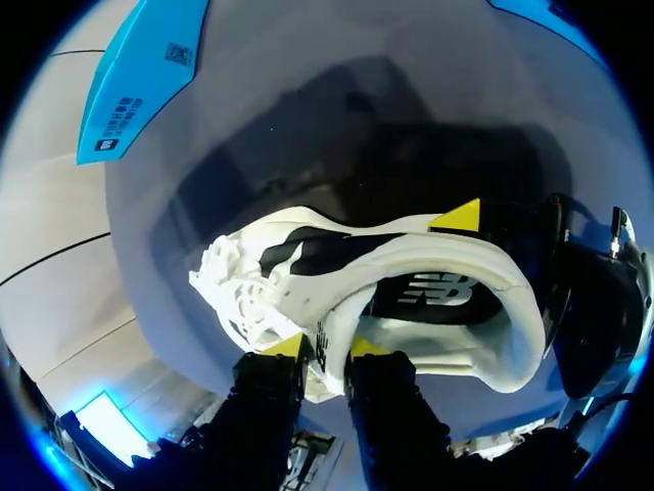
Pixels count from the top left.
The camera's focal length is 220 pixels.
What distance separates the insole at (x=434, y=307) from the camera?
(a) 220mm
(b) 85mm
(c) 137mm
c
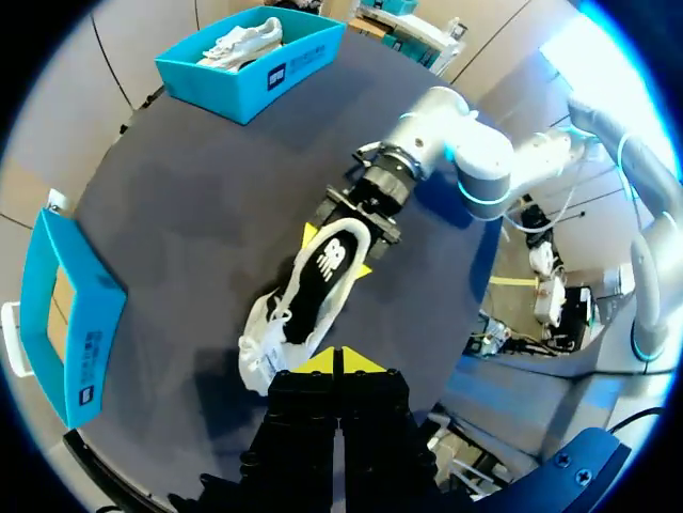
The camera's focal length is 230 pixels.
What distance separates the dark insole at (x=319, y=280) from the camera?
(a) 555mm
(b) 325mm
b
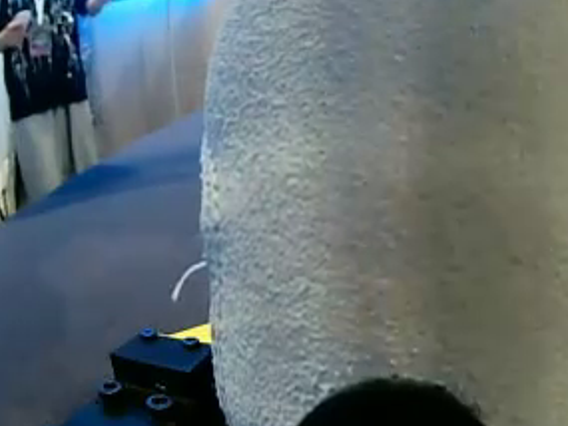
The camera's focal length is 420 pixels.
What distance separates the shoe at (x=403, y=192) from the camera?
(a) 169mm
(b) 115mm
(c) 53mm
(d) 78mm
c
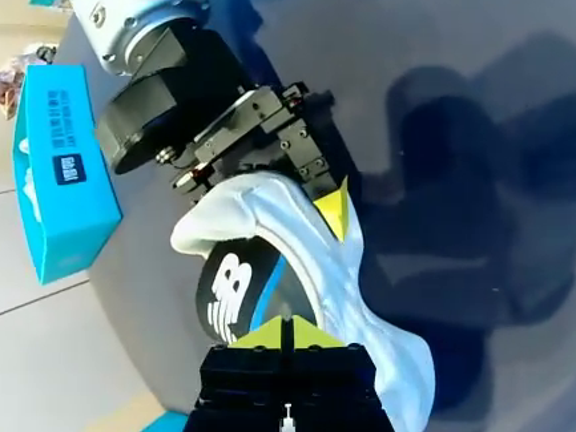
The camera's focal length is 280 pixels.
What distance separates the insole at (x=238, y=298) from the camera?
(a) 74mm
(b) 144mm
b
